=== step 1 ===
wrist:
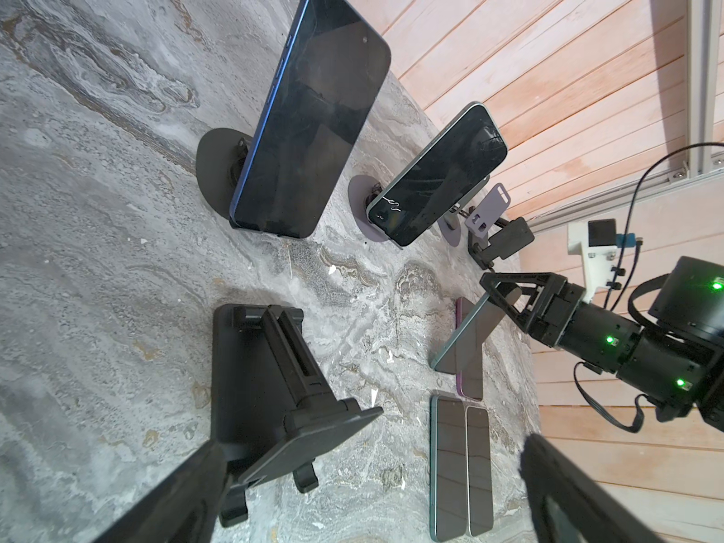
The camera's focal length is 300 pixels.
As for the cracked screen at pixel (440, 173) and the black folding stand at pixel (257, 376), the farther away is the cracked screen.
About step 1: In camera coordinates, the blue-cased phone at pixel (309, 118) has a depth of 0.20 meters.
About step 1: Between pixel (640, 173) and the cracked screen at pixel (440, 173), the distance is 0.67 meters.
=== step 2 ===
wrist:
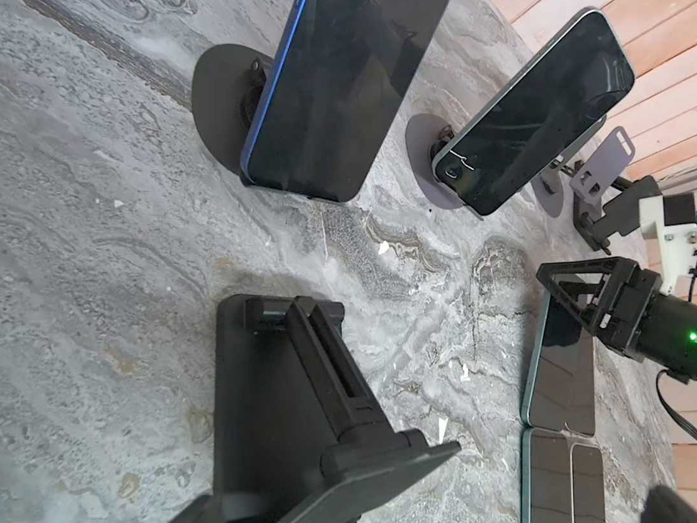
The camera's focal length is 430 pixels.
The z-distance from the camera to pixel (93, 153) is 0.22 meters.
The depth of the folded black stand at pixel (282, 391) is 0.23 meters.
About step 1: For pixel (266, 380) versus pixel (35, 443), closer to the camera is pixel (35, 443).
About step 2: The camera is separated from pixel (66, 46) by 0.22 meters.
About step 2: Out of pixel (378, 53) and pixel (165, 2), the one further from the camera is pixel (165, 2).
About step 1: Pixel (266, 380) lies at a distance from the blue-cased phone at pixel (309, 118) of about 0.18 meters.
